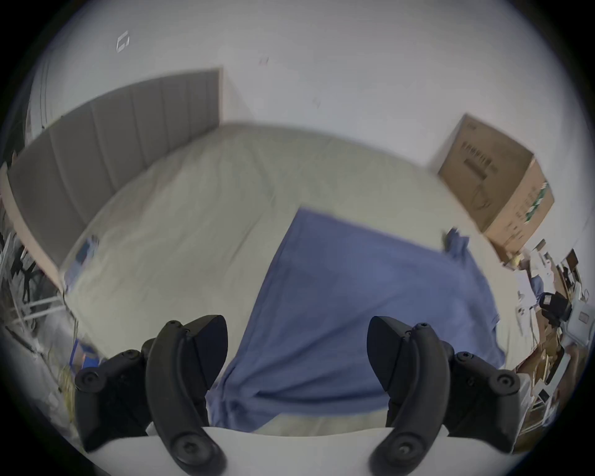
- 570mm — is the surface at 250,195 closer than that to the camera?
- yes
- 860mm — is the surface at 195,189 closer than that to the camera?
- yes
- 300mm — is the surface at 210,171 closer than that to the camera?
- no
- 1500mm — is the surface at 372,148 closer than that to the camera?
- yes
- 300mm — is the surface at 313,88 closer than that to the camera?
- no
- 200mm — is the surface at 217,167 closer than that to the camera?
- no
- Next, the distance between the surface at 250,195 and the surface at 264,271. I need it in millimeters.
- about 206mm
